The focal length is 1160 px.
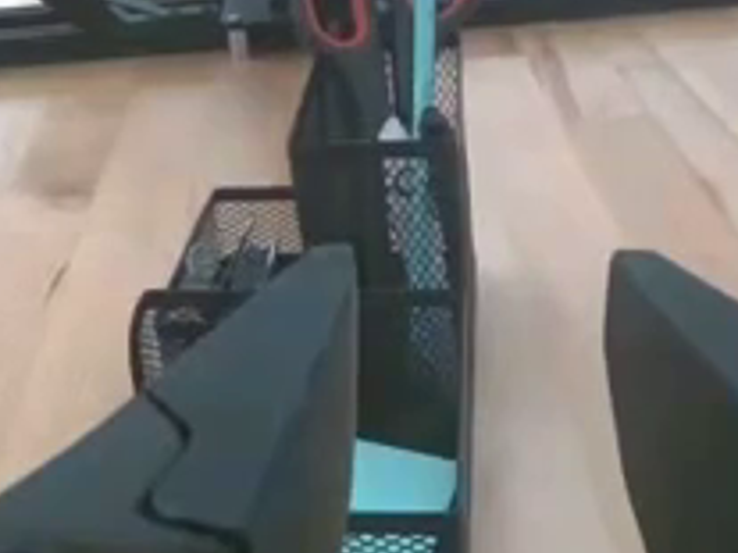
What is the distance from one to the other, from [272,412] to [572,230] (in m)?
0.430

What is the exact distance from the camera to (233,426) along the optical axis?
0.231 ft

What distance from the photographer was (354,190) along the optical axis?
1.142 ft

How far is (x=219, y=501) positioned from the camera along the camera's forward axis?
62 millimetres

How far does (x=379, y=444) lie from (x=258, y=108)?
325mm

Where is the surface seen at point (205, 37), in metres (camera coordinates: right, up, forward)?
(-0.106, 0.155, 0.733)

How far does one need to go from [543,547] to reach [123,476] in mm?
284

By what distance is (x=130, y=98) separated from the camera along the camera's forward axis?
665mm

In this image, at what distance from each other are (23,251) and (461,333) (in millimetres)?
236

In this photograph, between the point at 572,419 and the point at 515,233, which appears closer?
the point at 572,419

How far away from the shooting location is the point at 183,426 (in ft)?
0.231

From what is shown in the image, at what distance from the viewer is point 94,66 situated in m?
0.720

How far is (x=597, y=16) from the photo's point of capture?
73.7cm

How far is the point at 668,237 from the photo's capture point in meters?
0.483

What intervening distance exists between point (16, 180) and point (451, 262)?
0.295 m

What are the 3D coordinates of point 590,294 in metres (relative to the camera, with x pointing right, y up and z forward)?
(0.085, -0.006, 0.448)

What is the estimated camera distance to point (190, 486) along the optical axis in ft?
0.208

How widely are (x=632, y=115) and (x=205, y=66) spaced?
268mm

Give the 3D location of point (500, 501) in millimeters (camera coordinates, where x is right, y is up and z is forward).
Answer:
(39, -65, 352)
